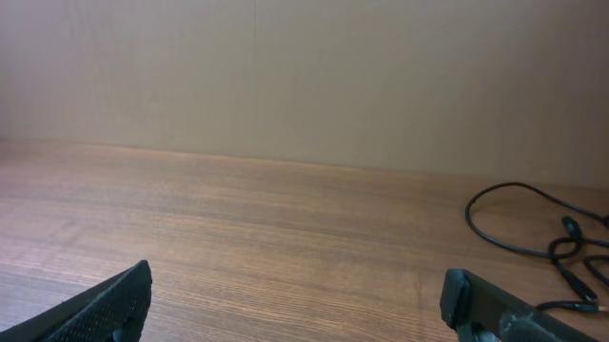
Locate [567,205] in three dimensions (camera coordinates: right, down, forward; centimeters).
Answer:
(43.1, 5.7, 49.5)

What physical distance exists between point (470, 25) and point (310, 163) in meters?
0.364

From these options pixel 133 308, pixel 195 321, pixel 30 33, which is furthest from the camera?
pixel 30 33

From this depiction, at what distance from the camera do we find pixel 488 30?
485mm

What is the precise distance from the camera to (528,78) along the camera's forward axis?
1.641 ft

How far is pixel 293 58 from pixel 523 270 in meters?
0.472

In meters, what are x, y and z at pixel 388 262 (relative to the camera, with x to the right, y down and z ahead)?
(0.107, 0.113, 0.377)

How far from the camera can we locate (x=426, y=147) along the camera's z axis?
581 mm

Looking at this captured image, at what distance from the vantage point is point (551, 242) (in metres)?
0.409

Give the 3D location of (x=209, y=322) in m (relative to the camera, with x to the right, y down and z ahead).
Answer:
(-0.089, 0.148, 0.298)

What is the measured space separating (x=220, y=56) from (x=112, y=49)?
0.236 meters

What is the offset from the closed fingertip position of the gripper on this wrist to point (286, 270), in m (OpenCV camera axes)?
(-0.017, 0.083, 0.268)

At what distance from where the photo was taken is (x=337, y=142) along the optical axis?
2.008 feet

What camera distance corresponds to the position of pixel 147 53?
0.614 m

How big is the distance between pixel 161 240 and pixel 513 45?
23.83 inches

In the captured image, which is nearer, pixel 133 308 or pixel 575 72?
pixel 133 308

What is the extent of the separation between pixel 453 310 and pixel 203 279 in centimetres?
31.1

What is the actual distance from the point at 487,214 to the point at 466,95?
20.6 cm

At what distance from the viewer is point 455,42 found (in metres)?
0.501

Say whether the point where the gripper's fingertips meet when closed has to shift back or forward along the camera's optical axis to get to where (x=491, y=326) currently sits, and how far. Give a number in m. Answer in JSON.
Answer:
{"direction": "back", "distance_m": 0.020}

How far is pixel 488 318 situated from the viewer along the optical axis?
0.075 metres

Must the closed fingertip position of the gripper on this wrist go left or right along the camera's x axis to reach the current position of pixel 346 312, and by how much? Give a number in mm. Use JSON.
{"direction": "right", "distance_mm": 46}

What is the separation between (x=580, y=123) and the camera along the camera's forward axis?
0.510m

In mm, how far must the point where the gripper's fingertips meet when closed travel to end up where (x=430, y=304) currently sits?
282

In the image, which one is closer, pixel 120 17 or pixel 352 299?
pixel 352 299

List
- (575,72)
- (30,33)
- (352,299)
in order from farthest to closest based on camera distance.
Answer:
(30,33), (575,72), (352,299)
